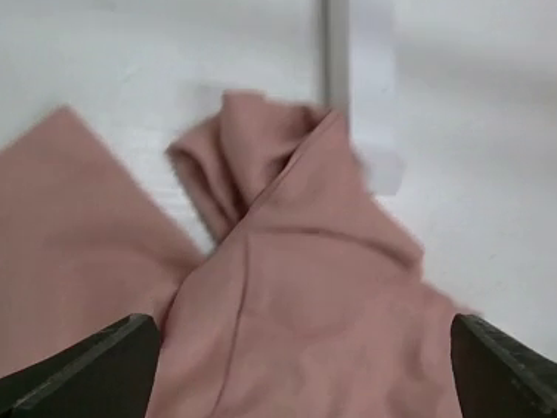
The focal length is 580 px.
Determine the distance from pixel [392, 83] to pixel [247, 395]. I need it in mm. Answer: About 171 mm.
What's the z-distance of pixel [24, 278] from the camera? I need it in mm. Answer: Roughly 227 mm.
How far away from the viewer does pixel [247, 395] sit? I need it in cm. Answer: Its depth is about 24.5 cm.
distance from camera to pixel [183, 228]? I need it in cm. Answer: I'd say 26.9 cm.
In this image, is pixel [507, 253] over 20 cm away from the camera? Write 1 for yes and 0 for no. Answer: 1
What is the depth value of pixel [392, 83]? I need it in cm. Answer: Looks like 30.1 cm.
